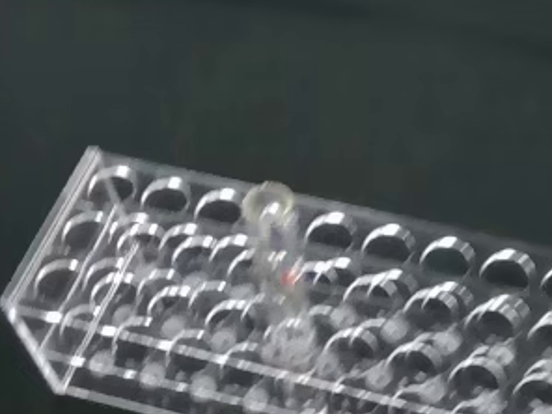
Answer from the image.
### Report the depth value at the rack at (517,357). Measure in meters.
I'd say 0.444m.

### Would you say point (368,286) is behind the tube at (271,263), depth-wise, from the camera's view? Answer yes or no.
Yes.

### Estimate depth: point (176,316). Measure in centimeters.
It's roughly 48.4cm from the lens.

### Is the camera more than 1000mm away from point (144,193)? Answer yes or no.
No.

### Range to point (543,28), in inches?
23.7in from the camera.

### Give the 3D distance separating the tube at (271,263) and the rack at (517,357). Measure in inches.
About 4.8in, straight-line.

